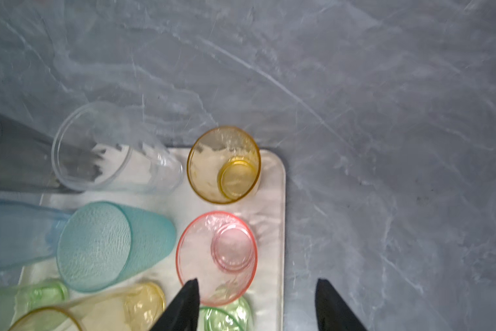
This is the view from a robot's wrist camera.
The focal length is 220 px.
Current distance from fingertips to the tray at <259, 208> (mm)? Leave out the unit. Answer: 221
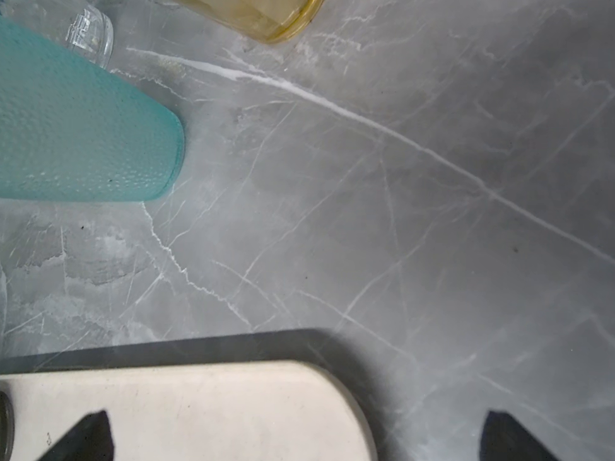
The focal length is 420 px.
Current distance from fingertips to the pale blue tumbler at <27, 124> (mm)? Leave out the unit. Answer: 160
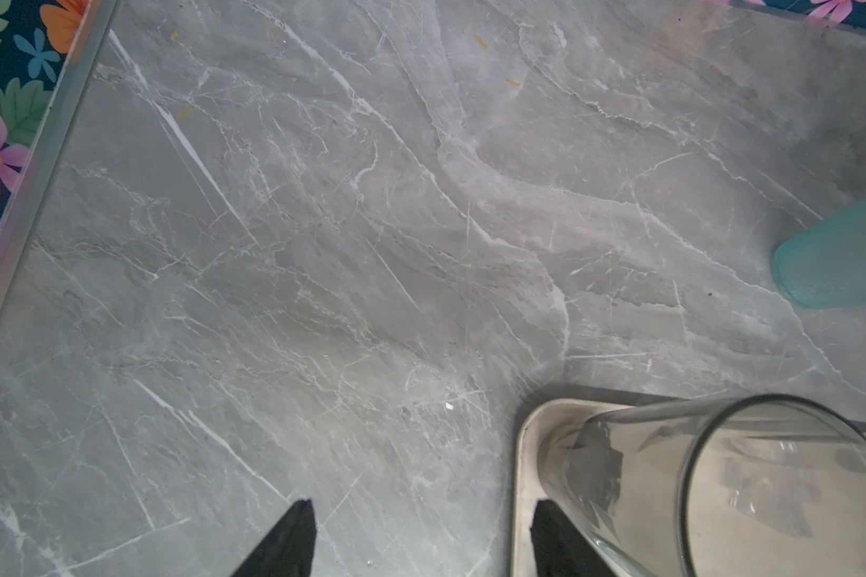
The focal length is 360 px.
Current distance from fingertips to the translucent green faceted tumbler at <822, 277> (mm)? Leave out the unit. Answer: 354
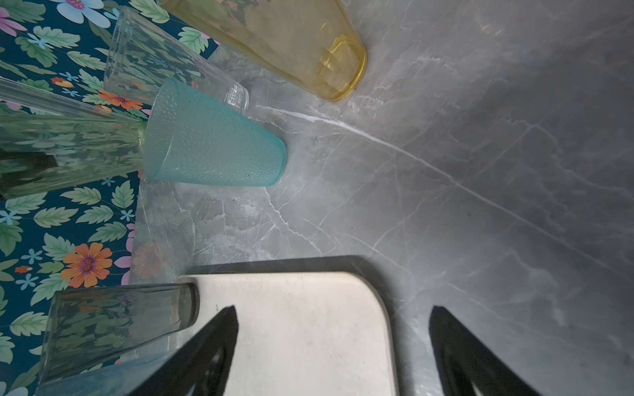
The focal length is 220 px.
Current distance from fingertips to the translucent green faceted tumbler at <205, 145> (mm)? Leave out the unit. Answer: 156
